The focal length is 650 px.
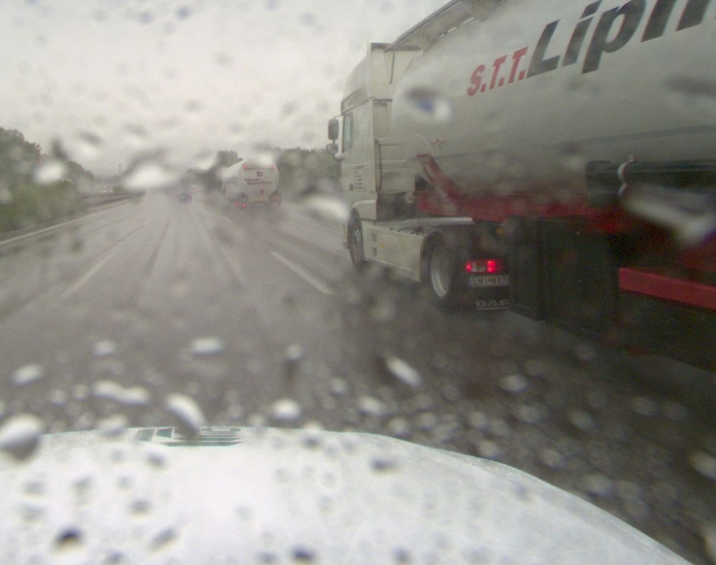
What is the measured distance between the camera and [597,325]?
6982 millimetres

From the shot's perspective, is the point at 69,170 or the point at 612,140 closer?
the point at 612,140

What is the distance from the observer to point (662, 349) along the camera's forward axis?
5.06 metres

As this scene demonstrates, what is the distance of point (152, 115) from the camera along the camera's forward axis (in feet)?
45.7

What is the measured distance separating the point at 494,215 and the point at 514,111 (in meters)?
1.81

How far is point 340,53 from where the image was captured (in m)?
14.8

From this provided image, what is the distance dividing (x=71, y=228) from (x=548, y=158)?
3202cm

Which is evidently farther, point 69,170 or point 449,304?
point 69,170

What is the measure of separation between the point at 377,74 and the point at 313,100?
16.0 feet

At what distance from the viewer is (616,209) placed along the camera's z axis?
6.18 meters

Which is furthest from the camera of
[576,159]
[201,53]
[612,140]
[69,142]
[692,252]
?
[69,142]

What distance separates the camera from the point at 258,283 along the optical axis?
35933 mm

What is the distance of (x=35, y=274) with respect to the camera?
32.6 m

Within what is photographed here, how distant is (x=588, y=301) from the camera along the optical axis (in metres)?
7.05

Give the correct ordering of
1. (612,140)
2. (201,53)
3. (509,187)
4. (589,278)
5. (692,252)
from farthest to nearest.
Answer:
1. (201,53)
2. (509,187)
3. (589,278)
4. (612,140)
5. (692,252)

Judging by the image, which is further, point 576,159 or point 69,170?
point 69,170

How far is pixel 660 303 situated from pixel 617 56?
1673 millimetres

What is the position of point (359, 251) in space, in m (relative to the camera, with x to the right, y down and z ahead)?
(-0.09, -0.57, 11.77)

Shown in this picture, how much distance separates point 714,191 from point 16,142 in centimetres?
3425

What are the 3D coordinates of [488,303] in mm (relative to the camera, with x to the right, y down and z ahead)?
(1158, 162, 7069)

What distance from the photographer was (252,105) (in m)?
14.5

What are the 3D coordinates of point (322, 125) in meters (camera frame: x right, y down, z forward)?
(-0.88, -3.58, 14.98)

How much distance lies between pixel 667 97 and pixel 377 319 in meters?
3.90
